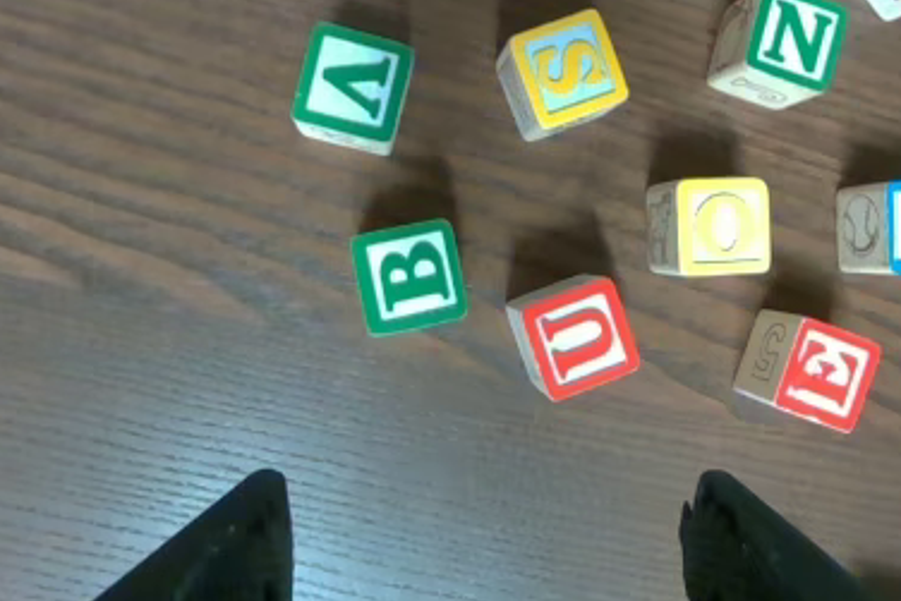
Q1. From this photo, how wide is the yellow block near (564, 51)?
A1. about 2.9 centimeters

